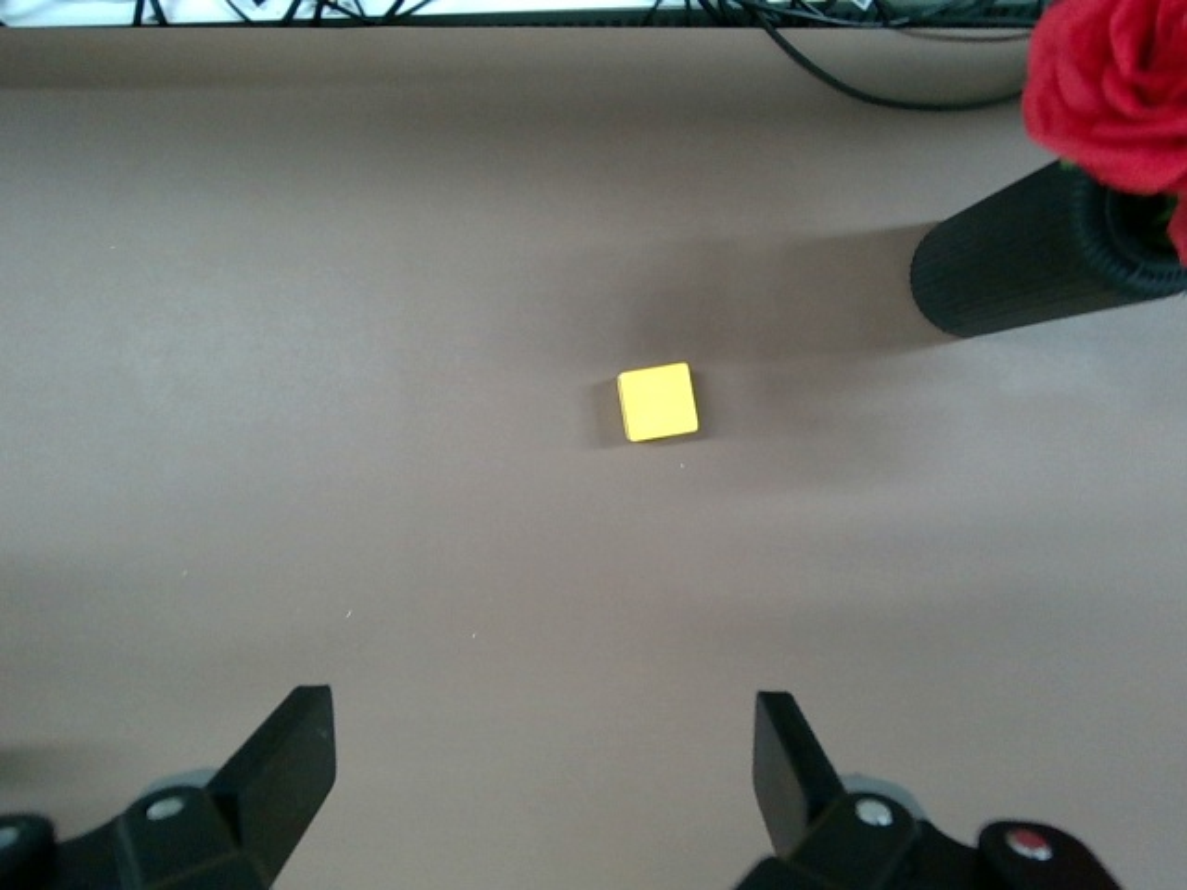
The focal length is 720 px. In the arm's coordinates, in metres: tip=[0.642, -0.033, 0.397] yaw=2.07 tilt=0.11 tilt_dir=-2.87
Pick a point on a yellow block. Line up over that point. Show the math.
Yellow block: pixel (657, 399)
Spot straight below the gripper: (567, 517)
Error right in the image ≈ 0.065 m
Error up in the image ≈ 0.089 m
Image right, in the arm's axes = (cos(yaw), sin(yaw)) = (cos(2.07), sin(2.07)) = (-0.479, 0.878)
Image up, in the arm's axes = (-sin(yaw), cos(yaw)) = (-0.878, -0.479)
Move = error right × image right + error up × image up = 0.065 × (-0.479, 0.878) + 0.089 × (-0.878, -0.479) = (-0.109, 0.014) m
New position = tip + move = (0.642, -0.033) + (-0.109, 0.014) = (0.533, -0.019) m
Distance to move = √((-0.109)² + 0.014²) = 0.110 m
Lined up to begin with (within 0.02 m)? 0.110 ≥ 0.02, so no
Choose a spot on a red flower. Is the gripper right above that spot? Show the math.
Red flower: pixel (1106, 84)
Spot straight below the gripper: (567, 517)
Error right in the image ≈ 0.217 m
Error up in the image ≈ 0.198 m
Image right, in the arm's axes = (cos(yaw), sin(yaw)) = (cos(2.07), sin(2.07)) = (-0.479, 0.878)
Image up, in the arm's axes = (-sin(yaw), cos(yaw)) = (-0.878, -0.479)
Move = error right × image right + error up × image up = 0.217 × (-0.479, 0.878) + 0.198 × (-0.878, -0.479) = (-0.278, 0.096) m
New position = tip + move = (0.642, -0.033) + (-0.278, 0.096) = (0.364, 0.063) m
Distance to move = √((-0.278)² + 0.096²) = 0.294 m
Lined up (within 0.02 m)? 0.294 ≥ 0.02, so no
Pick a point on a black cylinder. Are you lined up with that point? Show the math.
Black cylinder: pixel (1048, 249)
Spot straight below the gripper: (567, 517)
Error right in the image ≈ 0.263 m
Error up in the image ≈ 0.161 m
Image right, in the arm's axes = (cos(yaw), sin(yaw)) = (cos(2.07), sin(2.07)) = (-0.479, 0.878)
Image up, in the arm's axes = (-sin(yaw), cos(yaw)) = (-0.878, -0.479)
Move = error right × image right + error up × image up = 0.263 × (-0.479, 0.878) + 0.161 × (-0.878, -0.479) = (-0.267, 0.154) m
New position = tip + move = (0.642, -0.033) + (-0.267, 0.154) = (0.375, 0.121) m
Distance to move = √((-0.267)² + 0.154²) = 0.308 m
Lined up (within 0.02 m)? 0.308 ≥ 0.02, so no
